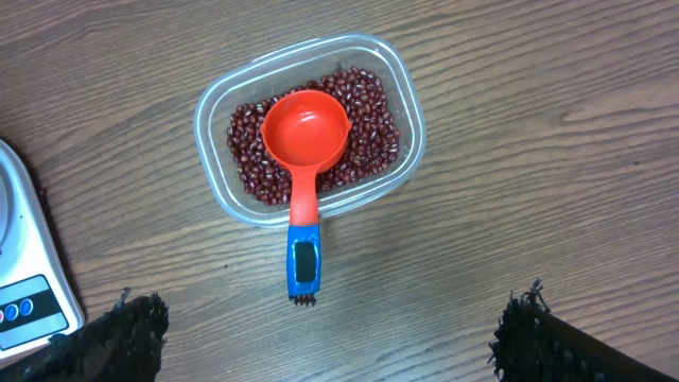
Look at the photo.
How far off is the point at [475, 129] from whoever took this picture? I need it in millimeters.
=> 313 mm
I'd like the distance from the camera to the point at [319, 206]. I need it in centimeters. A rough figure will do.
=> 25 cm
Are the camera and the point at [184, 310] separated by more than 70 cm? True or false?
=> False
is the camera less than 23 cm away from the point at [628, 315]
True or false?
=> False
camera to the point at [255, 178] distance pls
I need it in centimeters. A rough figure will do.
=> 28 cm
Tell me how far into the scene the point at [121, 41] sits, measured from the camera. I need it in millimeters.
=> 320 mm
